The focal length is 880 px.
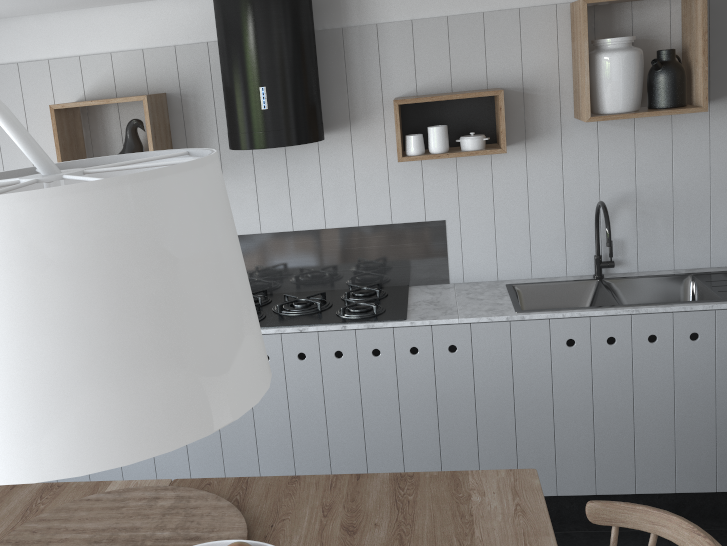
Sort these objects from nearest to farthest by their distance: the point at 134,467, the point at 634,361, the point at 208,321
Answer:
the point at 208,321
the point at 634,361
the point at 134,467

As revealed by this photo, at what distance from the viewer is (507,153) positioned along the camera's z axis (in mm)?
3950

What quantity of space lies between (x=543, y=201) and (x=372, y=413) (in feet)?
3.99

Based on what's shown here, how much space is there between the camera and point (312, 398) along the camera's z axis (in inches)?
145

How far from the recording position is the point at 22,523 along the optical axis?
2139mm

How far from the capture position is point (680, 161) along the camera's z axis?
3.91m

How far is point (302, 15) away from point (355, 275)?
4.00 feet

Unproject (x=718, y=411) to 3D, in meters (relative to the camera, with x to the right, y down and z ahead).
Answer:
(1.37, 0.54, 3.57)

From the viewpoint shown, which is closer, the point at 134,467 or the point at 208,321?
the point at 208,321

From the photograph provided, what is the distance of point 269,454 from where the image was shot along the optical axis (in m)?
3.75

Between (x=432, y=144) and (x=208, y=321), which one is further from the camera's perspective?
(x=432, y=144)

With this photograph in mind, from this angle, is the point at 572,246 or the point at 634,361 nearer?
the point at 634,361

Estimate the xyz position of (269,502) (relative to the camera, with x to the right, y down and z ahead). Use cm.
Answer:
(-23, 56, 217)

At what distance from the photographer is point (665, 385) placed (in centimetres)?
356

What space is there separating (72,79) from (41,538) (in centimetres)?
256

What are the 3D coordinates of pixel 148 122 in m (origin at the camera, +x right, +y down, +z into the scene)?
(-0.93, -0.65, 3.72)

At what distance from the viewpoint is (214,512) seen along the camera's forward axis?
2.09m

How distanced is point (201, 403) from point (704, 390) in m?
3.03

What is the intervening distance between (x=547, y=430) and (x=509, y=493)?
1.56 metres

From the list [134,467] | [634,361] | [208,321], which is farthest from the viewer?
[134,467]

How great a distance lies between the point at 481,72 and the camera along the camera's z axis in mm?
3874

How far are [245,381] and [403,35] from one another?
3098 mm

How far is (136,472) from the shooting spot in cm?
381
